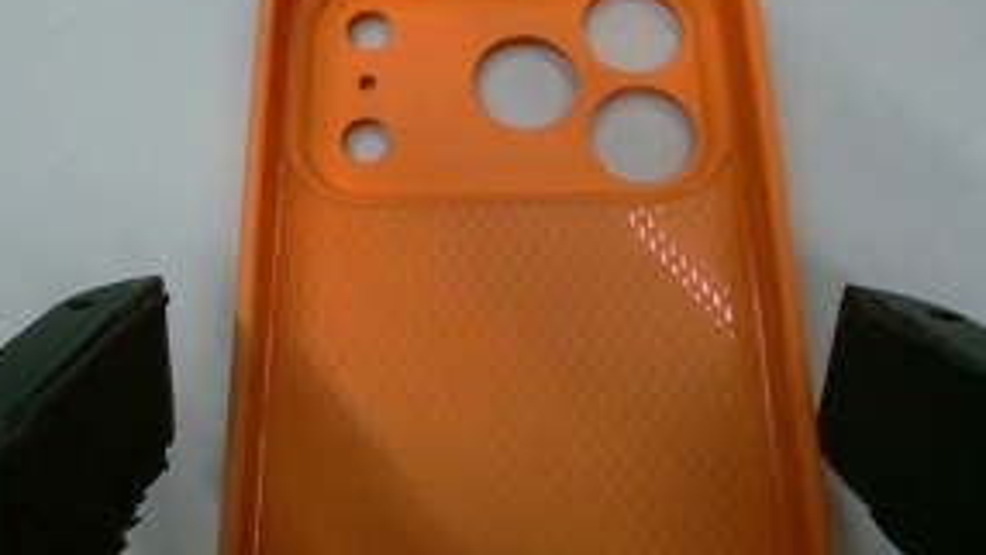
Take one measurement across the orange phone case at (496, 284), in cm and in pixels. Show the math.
Physical size ≈ 7.5 cm
Endpoints: (239, 284), (794, 284)
Size in pixels = 794 − 239 = 555 px
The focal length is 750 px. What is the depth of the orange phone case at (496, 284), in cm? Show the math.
Depth = focal length × physical size / size in pixels = 750 × 7.5 / 555 = 10.1 cm
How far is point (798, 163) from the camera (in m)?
0.116
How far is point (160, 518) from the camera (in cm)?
10.7
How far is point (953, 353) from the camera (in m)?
0.069
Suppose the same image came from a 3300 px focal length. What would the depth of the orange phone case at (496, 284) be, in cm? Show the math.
Depth = focal length × physical size / size in pixels = 3300 × 7.5 / 555 = 44.6 cm
